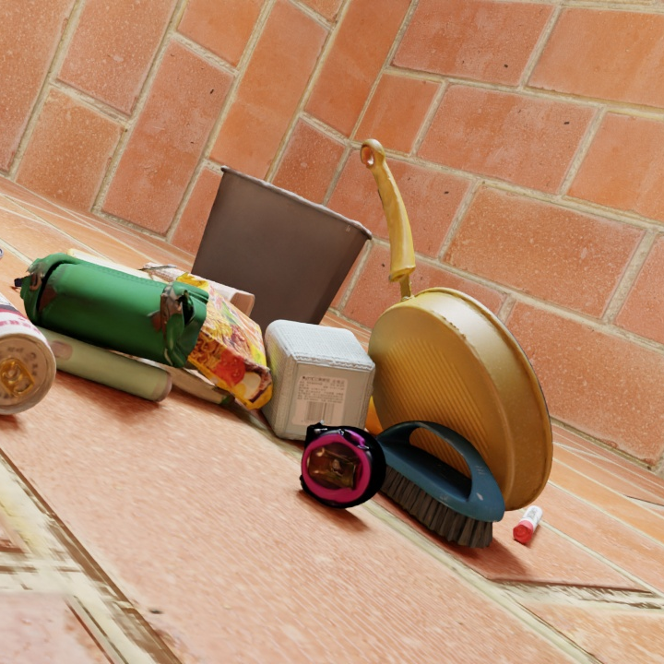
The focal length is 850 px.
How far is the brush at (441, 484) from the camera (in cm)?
67.2
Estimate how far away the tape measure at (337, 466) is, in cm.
58.7
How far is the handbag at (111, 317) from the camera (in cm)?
64.4
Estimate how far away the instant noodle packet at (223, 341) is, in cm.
77.4
